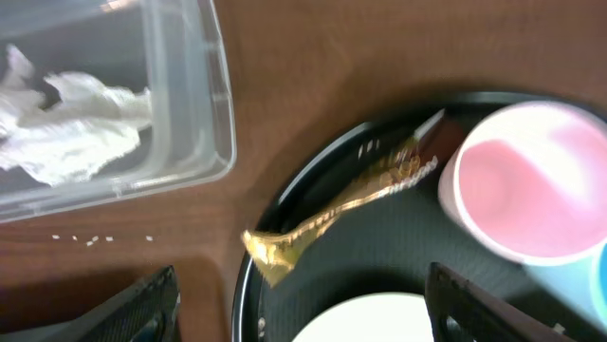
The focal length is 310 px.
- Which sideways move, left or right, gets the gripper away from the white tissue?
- right
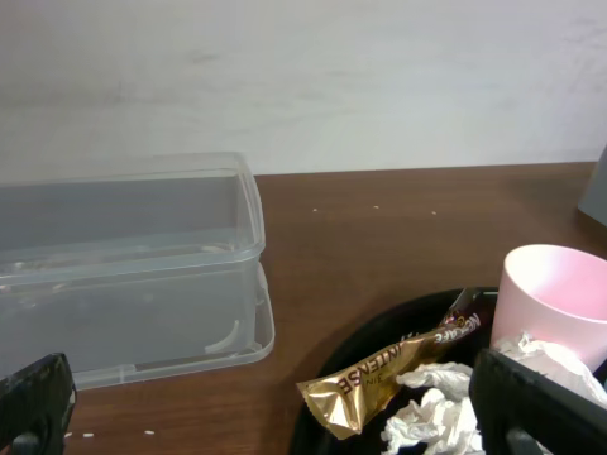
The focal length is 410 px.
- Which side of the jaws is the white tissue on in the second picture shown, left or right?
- right
